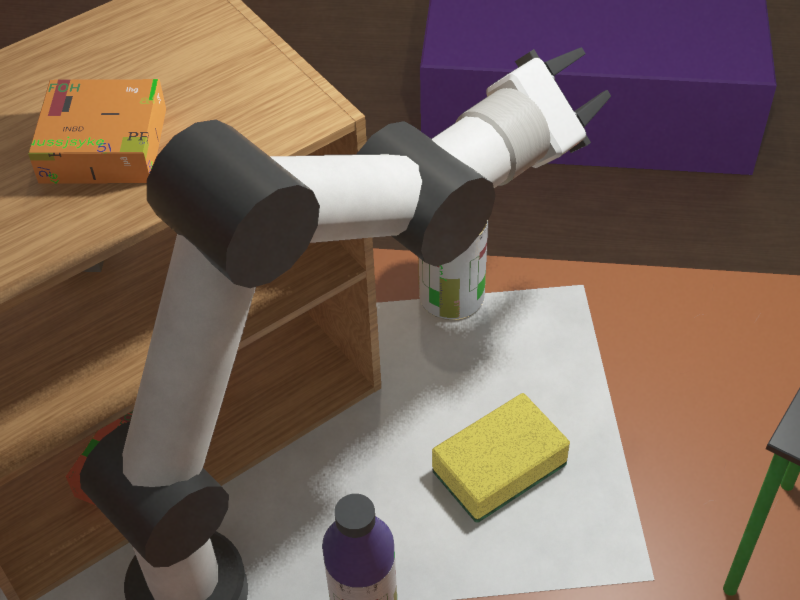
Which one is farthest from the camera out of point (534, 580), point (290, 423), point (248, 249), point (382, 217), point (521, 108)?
point (290, 423)

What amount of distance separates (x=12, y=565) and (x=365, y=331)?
366 millimetres

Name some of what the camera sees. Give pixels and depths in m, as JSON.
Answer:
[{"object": "box", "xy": [98, 131], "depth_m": 0.887}, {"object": "sponge", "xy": [500, 457], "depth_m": 1.108}]

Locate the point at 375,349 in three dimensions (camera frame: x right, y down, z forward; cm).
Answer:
(-2.2, 4.5, 115.2)

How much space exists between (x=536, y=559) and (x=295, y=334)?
12.86 inches

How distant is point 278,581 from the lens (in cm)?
108.0

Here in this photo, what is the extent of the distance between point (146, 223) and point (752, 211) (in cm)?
176.9

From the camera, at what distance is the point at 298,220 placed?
2.615ft

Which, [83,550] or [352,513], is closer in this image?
[352,513]

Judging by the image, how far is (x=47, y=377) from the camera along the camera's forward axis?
3.284 feet

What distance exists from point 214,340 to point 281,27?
6.796 feet

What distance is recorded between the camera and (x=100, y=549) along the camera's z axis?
43.06 inches

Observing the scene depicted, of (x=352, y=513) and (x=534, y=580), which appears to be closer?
(x=352, y=513)

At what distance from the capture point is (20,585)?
3.523 feet

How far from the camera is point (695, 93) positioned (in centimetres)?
233.1

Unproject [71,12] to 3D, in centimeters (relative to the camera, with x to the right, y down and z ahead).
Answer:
(-74.2, -64.9, 285.3)

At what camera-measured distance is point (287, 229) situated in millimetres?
794

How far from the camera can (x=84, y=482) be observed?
93.2 centimetres
